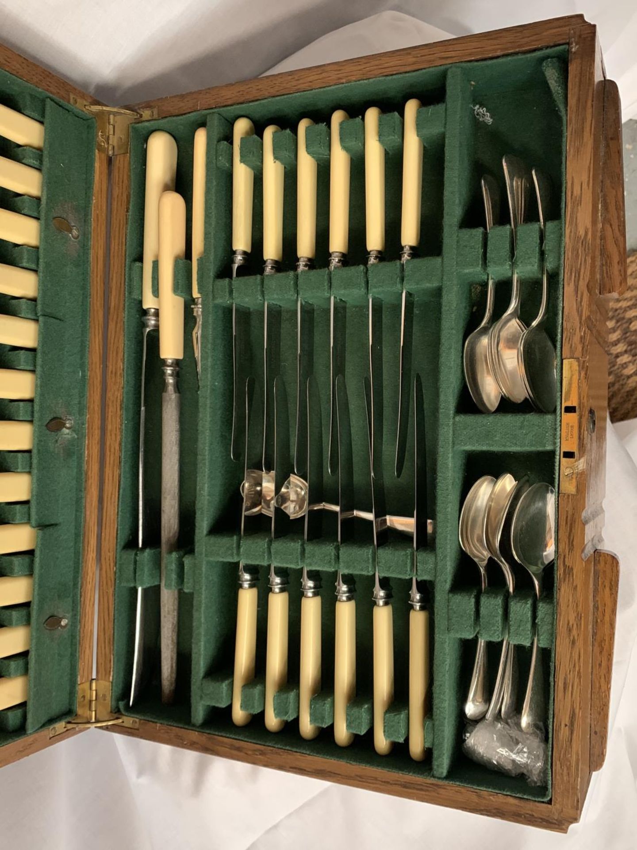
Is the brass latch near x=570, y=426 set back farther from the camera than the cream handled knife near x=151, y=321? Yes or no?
no

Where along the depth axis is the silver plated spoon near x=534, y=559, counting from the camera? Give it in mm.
The depth of the silver plated spoon near x=534, y=559 is 718 millimeters.

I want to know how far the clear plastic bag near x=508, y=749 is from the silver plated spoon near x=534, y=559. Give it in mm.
In the real scene, the clear plastic bag near x=508, y=749 and the silver plated spoon near x=534, y=559 are separated by 125 millimeters, point to point.

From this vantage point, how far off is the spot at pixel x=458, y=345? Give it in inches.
From where the picture was taken, the spot at pixel x=458, y=345 is about 28.5 inches away.

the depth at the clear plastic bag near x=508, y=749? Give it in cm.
The distance between the lens and the clear plastic bag near x=508, y=749 is 72.3 centimeters.

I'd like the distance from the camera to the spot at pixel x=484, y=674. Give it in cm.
The range from the camera to the spot at pixel x=484, y=674 is 74.3 centimeters.

